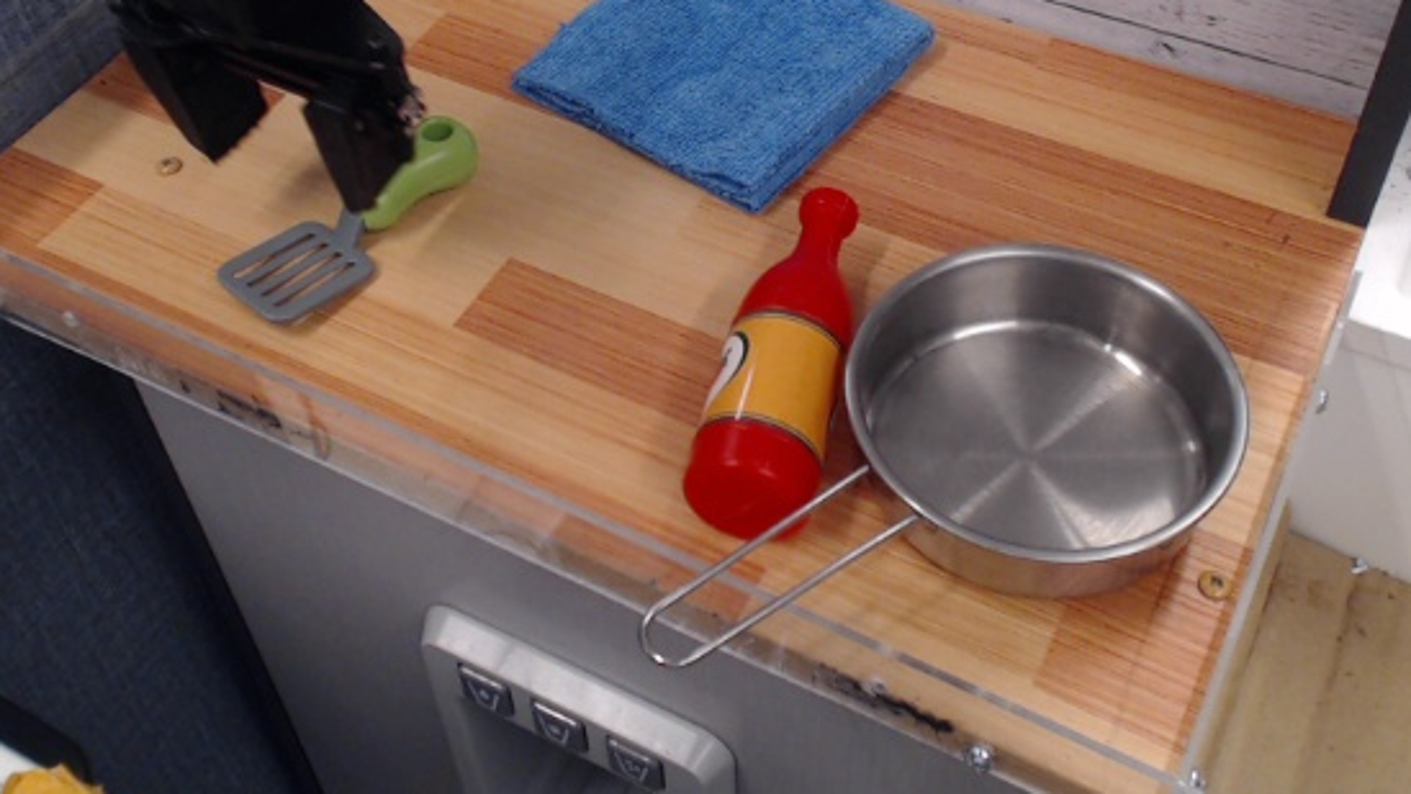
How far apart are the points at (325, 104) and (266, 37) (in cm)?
2.3
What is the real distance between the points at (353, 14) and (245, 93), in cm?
8.2
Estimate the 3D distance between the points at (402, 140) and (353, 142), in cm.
3.5
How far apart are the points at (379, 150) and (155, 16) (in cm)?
7.1
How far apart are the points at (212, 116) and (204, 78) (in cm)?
1.4
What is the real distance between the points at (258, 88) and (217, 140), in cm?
2.1
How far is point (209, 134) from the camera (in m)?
0.463
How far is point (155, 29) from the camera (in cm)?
43.4
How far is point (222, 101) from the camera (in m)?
0.464
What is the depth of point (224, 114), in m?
0.466
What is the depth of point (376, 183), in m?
0.436
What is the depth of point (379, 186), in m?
0.449
